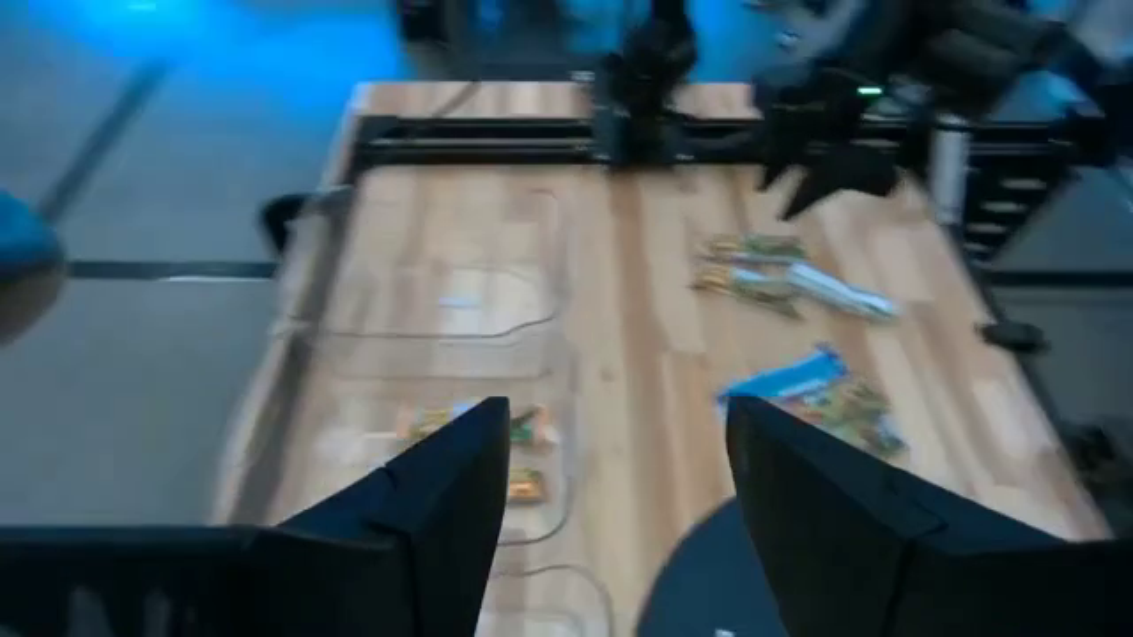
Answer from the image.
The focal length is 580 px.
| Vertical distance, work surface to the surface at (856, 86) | 22.9cm |
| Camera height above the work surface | 49.4cm |
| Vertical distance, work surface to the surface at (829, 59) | 24.0cm |
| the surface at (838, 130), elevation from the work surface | 19.5cm |
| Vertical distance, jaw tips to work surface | 39.4cm |
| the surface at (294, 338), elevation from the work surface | 1.5cm |
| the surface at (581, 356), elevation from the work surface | 0.0cm |
